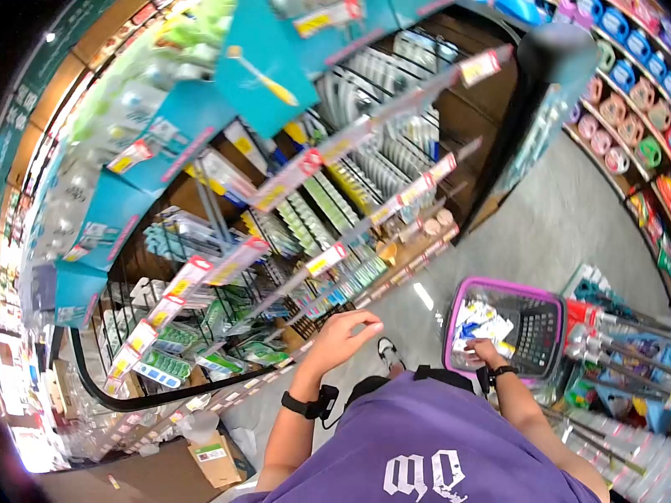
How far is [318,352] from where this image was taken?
40.4 centimetres

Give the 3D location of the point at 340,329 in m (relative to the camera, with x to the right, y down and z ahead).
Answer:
(0.007, 0.126, 0.406)

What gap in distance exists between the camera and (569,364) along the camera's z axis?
1030 millimetres

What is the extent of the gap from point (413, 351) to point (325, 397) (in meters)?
1.105

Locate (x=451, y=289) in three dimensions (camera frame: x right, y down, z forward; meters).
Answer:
(0.685, 0.220, 1.410)

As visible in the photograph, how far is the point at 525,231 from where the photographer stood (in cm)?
141.1

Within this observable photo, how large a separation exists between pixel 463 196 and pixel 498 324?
2.747ft

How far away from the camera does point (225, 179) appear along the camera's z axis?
0.535m

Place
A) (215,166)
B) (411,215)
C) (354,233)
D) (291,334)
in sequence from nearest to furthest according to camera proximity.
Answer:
(215,166) < (354,233) < (411,215) < (291,334)

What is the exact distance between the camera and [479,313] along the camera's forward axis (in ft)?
4.232

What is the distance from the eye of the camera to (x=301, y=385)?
39.2cm

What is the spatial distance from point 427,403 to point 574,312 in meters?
1.317

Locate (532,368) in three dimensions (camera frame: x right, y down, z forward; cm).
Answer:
(96.8, 58.4, 91.1)

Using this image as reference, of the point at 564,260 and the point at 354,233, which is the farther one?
the point at 564,260

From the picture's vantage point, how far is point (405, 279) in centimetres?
142.1

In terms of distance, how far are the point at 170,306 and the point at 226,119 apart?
0.315 metres

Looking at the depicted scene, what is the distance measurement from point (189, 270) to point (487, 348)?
721 millimetres

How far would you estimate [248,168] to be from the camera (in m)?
0.578

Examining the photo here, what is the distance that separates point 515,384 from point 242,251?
1.965ft

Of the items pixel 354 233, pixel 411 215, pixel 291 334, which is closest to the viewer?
pixel 354 233

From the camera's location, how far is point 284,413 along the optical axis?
1.239 feet

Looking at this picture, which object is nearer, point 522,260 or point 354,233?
point 354,233
